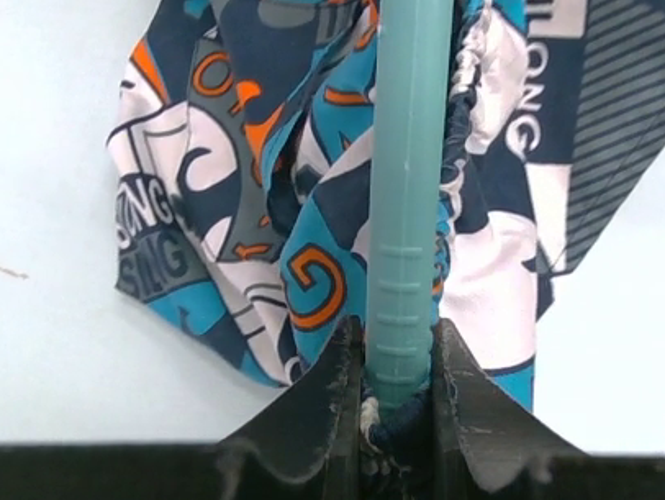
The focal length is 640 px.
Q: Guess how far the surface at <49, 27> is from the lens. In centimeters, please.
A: About 33.2cm
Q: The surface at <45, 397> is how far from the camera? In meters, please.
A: About 0.321m
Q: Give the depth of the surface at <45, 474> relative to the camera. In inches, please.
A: About 1.4in
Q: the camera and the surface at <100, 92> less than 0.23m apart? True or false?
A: False
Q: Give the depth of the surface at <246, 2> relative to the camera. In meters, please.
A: About 0.240m
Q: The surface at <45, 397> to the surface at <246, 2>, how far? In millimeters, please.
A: About 209mm
